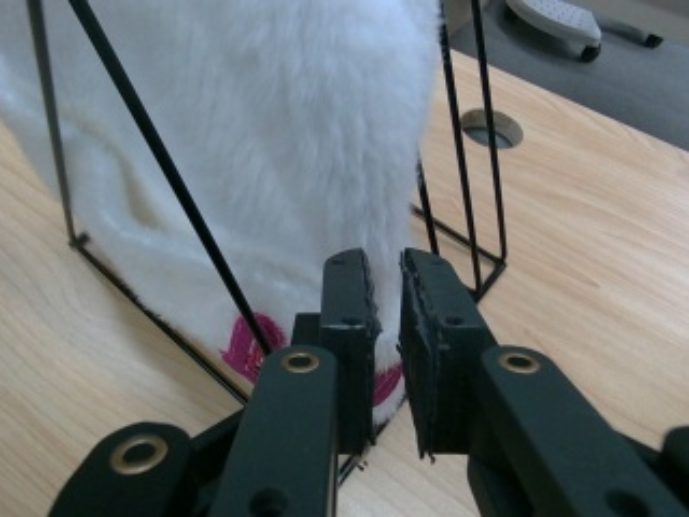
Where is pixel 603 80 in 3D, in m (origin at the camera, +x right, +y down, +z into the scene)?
(0.858, -0.588, 1.540)

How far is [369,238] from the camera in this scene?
0.338 feet

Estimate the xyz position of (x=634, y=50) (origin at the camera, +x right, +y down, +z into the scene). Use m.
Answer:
(1.052, -0.755, 1.691)

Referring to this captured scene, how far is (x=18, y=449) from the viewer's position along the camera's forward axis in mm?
194

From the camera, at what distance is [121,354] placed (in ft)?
0.731

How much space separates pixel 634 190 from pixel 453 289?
31.1 cm

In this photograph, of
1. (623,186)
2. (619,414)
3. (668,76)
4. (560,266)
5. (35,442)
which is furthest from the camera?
(668,76)

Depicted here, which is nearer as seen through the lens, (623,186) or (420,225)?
(420,225)

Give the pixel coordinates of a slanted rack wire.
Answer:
(166, 162)

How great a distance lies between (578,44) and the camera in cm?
159.9

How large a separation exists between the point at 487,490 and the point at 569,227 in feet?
0.893

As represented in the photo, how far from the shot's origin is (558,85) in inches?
58.89

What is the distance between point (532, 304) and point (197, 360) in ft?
0.599

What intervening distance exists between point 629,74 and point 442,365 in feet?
6.216

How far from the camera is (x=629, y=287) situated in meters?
0.277

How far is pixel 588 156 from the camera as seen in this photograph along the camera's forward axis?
0.351 m

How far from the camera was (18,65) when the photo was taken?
0.557 ft

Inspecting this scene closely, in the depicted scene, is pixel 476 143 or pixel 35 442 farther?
pixel 476 143
